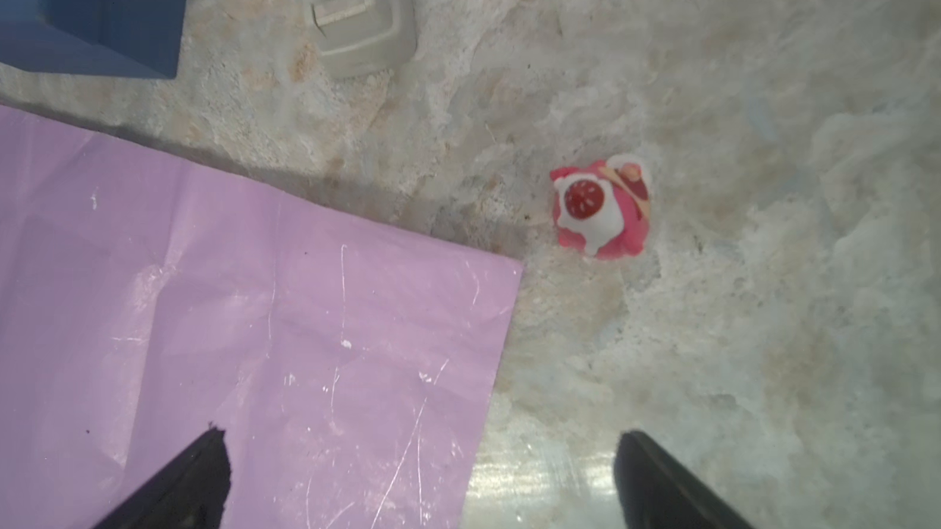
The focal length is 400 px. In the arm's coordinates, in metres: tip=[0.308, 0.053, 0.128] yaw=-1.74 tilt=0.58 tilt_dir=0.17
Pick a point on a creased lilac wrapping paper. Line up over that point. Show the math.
Creased lilac wrapping paper: at (118, 298)
Where the gripper would land: (477, 349)
Error right in the image ≈ -0.233 m
Error up in the image ≈ 0.018 m
Image right, in the arm's axes = (cos(yaw), sin(yaw)) = (cos(-1.74), sin(-1.74)) = (-0.168, -0.986)
Image up, in the arm's axes = (-sin(yaw), cos(yaw)) = (0.986, -0.168)
Move = error right * image right + error up * image up = -0.233 * (-0.168, -0.986) + 0.018 * (0.986, -0.168) = (0.057, 0.227) m
Goal = tip + move = (0.308, 0.053) + (0.057, 0.227) = (0.365, 0.280) m
Distance to move = sqrt(0.057^2 + 0.227^2) = 0.234 m
Lined up before moving (within 0.02 m)? 0.234 >= 0.02, so no
